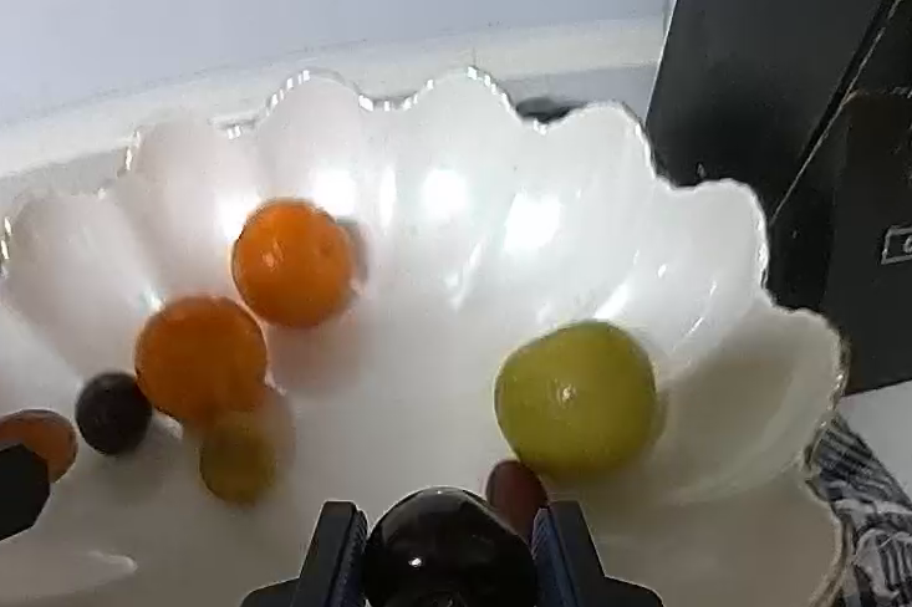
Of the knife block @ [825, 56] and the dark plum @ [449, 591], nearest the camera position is the dark plum.
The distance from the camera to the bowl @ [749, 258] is twenty-two centimetres.
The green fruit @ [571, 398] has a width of five centimetres.
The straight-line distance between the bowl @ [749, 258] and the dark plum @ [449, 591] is fifteen centimetres.
